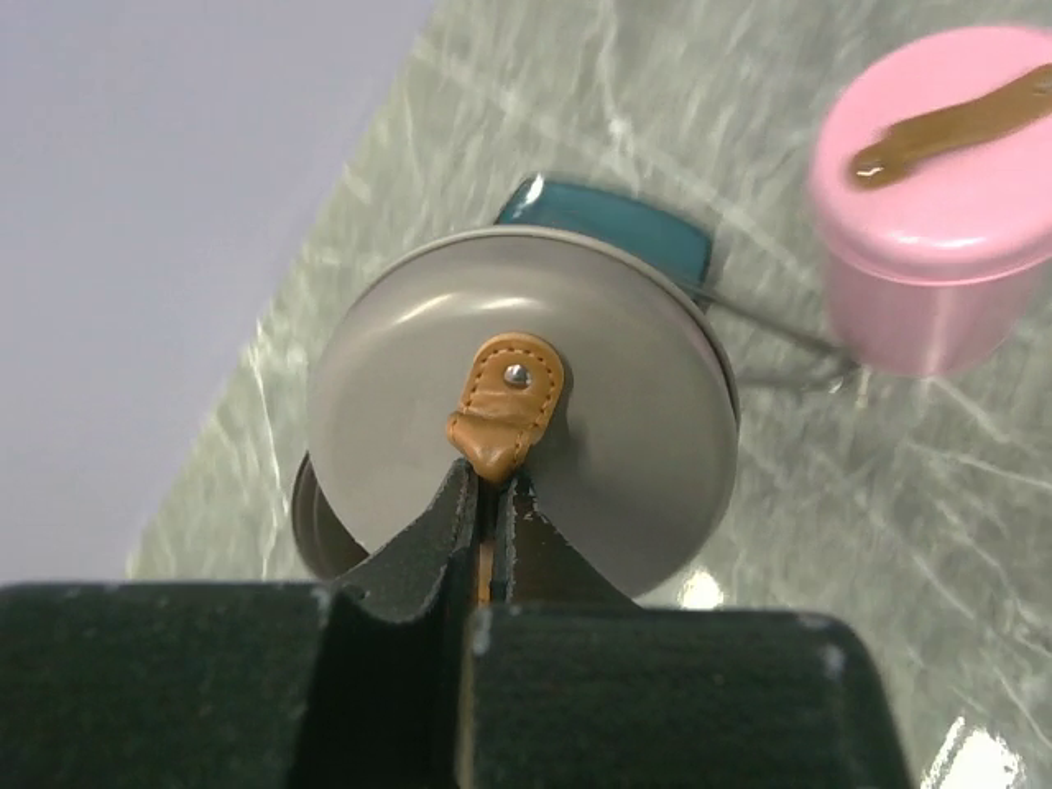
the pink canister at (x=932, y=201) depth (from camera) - 25.0 cm.
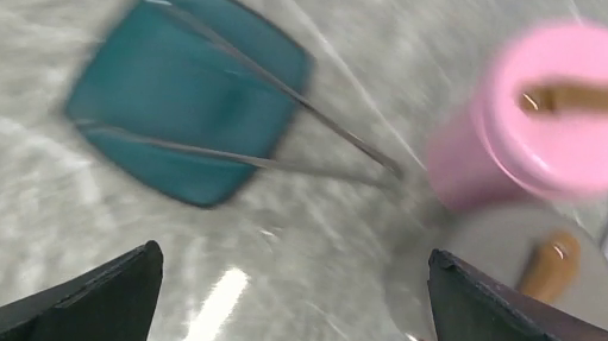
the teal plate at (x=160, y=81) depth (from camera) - 42.1 cm.
